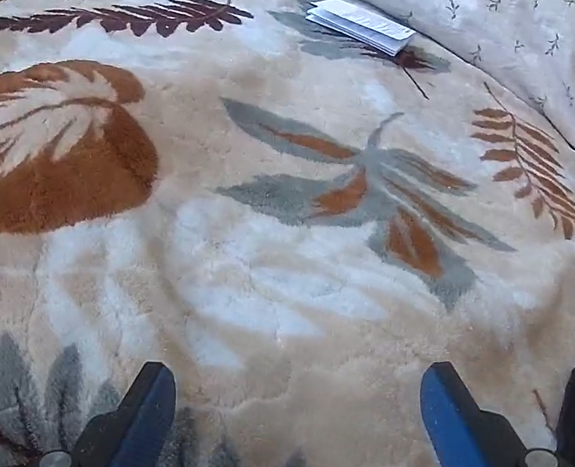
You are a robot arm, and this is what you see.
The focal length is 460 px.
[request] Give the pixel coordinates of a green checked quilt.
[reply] No green checked quilt visible
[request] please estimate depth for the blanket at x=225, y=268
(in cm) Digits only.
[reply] 16.6
